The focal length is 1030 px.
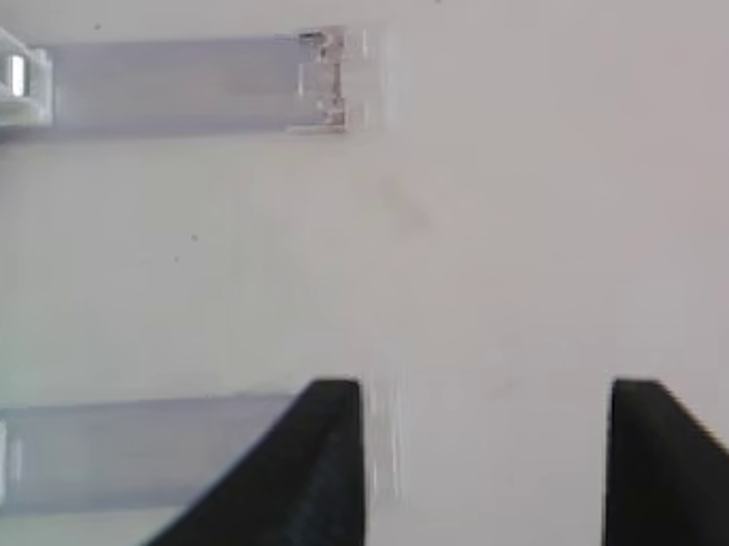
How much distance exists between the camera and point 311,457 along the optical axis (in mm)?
98

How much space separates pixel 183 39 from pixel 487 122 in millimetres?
112

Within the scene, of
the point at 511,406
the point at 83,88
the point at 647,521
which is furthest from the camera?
the point at 83,88

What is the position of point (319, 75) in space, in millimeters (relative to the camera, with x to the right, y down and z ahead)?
(-16, -70, 370)

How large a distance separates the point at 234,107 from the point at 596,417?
16.5cm

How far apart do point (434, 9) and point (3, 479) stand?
0.213 m

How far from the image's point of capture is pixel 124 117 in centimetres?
37.3

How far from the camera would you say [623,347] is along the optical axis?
344 millimetres

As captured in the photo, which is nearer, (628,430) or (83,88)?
(628,430)

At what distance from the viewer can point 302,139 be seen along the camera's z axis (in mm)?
367

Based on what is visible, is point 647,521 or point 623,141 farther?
point 623,141

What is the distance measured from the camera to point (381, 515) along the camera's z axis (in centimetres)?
34.2

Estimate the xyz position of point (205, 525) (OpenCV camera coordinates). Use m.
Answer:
(-0.013, 0.020, 0.087)

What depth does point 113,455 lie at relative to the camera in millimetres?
354

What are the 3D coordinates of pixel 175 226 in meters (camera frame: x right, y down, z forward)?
(-0.064, -0.016, 0.365)

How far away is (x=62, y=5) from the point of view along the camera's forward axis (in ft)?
1.256

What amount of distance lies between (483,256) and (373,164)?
5.0cm

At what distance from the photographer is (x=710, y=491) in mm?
88

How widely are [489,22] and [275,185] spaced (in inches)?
3.80

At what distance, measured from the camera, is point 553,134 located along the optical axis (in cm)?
35.9

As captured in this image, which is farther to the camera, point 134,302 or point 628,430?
point 134,302

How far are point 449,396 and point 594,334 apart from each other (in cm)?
5.3

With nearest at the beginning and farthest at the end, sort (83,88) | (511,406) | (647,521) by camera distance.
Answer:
(647,521) → (511,406) → (83,88)
